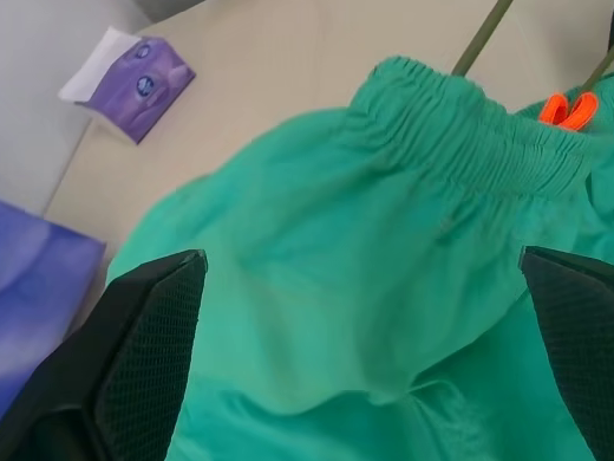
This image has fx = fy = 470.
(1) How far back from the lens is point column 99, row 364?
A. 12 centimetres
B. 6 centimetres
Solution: B
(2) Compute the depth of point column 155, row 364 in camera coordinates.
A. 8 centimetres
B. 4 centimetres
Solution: A
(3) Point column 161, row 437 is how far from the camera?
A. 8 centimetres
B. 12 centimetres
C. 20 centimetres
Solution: A
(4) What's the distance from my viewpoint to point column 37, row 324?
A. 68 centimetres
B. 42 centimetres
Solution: B
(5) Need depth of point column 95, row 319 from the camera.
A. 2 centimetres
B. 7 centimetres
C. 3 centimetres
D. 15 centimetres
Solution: B
